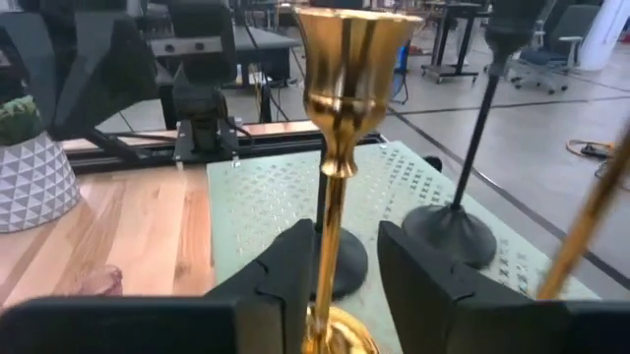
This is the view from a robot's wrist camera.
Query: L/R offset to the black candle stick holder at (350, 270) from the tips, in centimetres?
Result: About 1.2 centimetres to the right, I think.
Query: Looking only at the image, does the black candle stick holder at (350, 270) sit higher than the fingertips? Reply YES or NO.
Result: NO.
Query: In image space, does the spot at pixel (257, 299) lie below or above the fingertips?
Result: The spot at pixel (257, 299) appears below the fingertips in the image.
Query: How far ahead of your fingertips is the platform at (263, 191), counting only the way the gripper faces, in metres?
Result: 0.175 metres ahead.
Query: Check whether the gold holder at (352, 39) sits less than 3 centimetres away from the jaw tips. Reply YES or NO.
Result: NO
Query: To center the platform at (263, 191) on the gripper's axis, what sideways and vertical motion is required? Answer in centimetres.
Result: The gripper should go 5.8 centimetres to the left and 5.9 centimetres down.
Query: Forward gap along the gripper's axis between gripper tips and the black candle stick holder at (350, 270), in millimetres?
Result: Approx. 75 millimetres.
